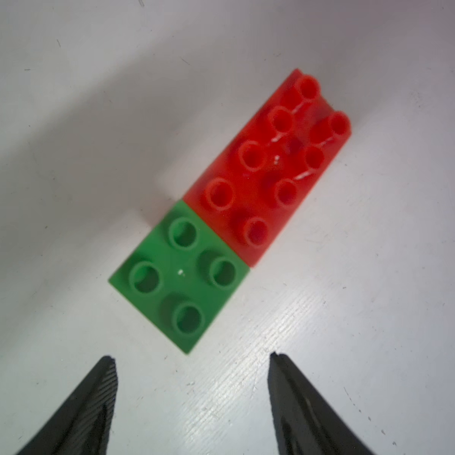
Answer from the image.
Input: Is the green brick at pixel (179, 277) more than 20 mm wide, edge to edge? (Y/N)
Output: Y
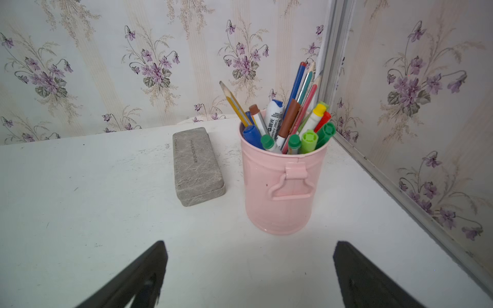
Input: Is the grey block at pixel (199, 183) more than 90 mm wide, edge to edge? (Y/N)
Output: N
